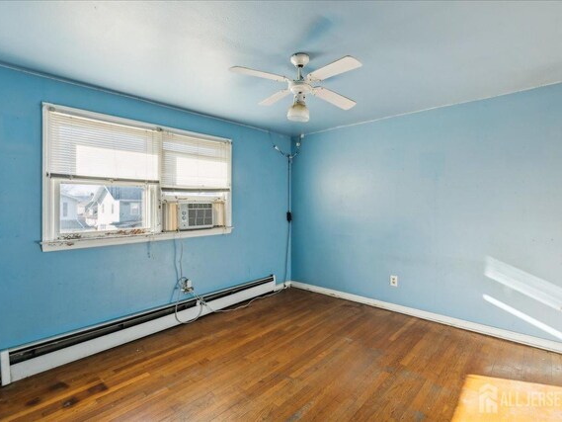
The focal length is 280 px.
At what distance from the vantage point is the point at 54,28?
69.2 inches

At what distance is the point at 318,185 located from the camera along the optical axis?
4197mm

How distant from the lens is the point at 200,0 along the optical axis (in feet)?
4.90

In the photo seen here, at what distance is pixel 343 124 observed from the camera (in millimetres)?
3760

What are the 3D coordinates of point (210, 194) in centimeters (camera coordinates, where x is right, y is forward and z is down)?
(-86, 352, -21)

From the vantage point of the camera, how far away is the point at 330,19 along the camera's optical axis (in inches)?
63.1

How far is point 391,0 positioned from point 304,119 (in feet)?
2.91

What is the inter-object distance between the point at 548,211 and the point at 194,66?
130 inches

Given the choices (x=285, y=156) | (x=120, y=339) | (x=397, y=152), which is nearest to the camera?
(x=120, y=339)

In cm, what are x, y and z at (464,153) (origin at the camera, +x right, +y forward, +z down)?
(194, 289, -60)

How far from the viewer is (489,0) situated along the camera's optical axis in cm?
142

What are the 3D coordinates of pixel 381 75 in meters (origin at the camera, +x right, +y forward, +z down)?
(0.84, 2.30, -1.12)

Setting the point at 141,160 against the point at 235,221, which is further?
the point at 235,221

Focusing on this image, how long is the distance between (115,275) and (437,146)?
3.58m

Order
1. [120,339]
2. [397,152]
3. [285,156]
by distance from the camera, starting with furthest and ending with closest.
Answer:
[285,156] → [397,152] → [120,339]

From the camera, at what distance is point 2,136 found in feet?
7.20

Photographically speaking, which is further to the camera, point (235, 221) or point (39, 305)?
point (235, 221)

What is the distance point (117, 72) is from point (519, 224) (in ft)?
12.4

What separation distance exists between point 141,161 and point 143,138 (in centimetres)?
23

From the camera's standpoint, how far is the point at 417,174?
324 cm

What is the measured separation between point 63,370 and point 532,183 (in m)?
4.33

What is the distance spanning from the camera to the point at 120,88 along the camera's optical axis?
8.66 feet

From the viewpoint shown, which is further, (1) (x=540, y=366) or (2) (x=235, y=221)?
(2) (x=235, y=221)
